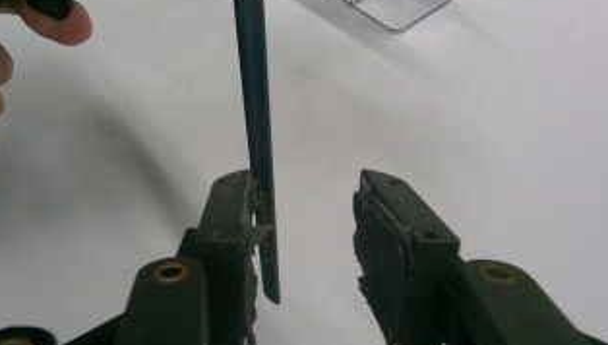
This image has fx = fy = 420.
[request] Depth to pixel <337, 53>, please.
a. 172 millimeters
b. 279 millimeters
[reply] b. 279 millimeters
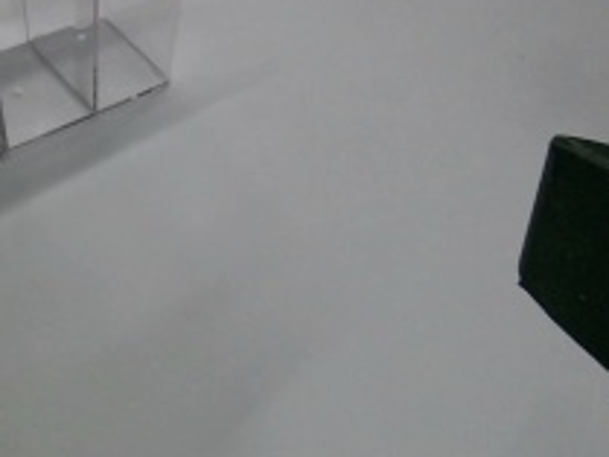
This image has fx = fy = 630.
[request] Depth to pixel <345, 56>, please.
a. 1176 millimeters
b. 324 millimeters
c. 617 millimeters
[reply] b. 324 millimeters
